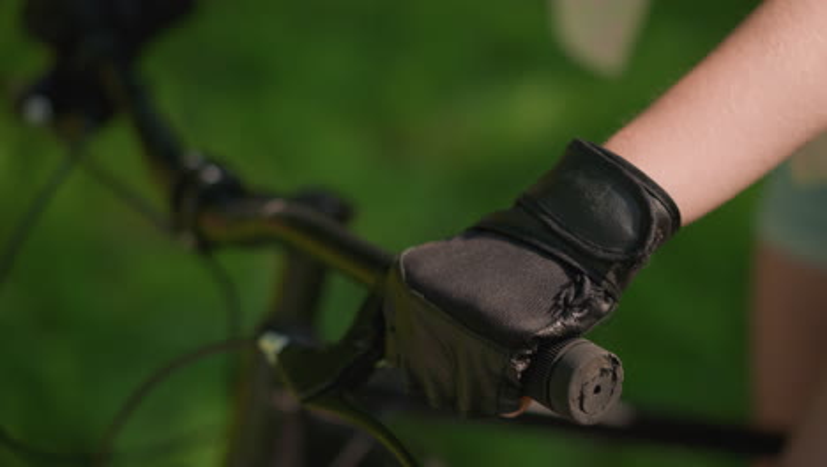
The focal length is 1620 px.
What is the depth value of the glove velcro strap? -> 70.4 cm
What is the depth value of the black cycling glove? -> 69.7 cm
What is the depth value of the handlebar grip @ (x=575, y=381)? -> 67.0 cm
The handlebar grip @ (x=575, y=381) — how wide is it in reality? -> 3.4 cm
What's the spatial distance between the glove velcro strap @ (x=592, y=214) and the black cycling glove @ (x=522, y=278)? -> 4.2 cm
